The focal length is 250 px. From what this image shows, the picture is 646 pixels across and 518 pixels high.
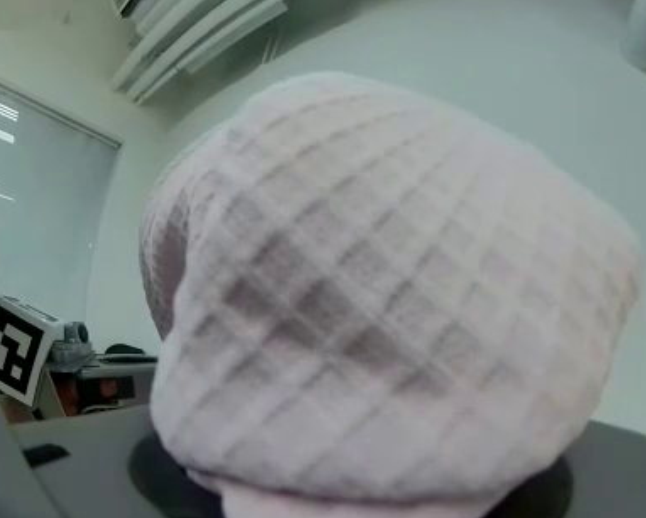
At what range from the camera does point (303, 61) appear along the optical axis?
3.610 ft

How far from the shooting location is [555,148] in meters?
0.498

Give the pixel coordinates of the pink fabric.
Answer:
[377, 314]

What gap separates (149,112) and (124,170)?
21.66 inches

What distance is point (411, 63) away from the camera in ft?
2.557

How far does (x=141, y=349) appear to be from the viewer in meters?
1.335

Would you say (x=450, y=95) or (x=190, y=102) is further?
(x=190, y=102)

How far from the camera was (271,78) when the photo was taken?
120.2 cm

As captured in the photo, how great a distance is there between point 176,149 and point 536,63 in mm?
2018

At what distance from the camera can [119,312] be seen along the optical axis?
4.797 ft

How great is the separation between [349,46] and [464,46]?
0.526 meters

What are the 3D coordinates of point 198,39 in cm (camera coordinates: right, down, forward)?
(-76.6, -128.7, 116.8)

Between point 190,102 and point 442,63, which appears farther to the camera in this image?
point 190,102

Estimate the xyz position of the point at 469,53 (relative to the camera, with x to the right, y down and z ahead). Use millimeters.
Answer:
(505, -734, 669)

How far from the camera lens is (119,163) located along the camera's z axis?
1535 millimetres

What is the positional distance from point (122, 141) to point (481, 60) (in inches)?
87.64

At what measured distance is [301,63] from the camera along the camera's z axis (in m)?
1.105
